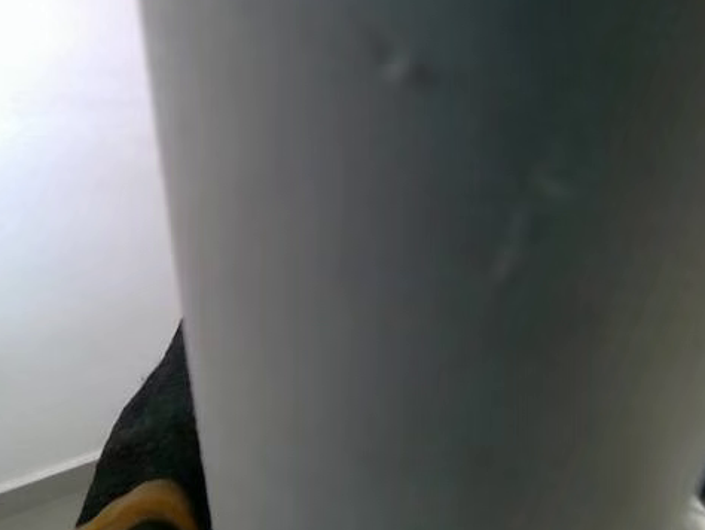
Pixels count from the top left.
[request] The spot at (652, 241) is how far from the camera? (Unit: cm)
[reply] 5.9 centimeters.
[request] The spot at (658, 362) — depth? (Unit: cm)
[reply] 7.5 centimeters.
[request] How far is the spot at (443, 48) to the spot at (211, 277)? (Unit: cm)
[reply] 3.4 centimeters.
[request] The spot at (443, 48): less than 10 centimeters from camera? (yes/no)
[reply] Yes.
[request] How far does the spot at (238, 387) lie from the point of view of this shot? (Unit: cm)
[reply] 6.7 centimeters.
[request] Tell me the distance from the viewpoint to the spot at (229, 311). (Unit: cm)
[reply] 6.5 centimeters.
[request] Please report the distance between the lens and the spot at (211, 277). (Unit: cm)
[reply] 6.5 centimeters.
